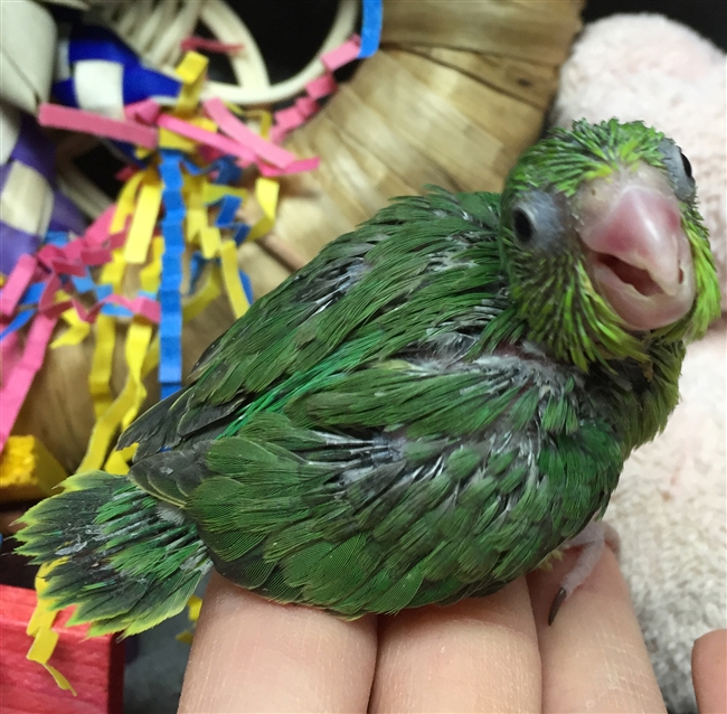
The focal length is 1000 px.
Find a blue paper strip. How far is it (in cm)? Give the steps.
Position in the image: (170, 273)
Edges: (168, 394), (172, 150)
Span in pixels = √((172 - 168)² + (394 - 150)²) = 244 px
Physical span ≈ 3.3 cm
Distance = focal length × physical span / span in pixels = 1000 × 3.3 / 244 = 13.5 cm
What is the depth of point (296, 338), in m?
0.097
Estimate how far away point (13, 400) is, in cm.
12.9
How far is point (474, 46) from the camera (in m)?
0.137
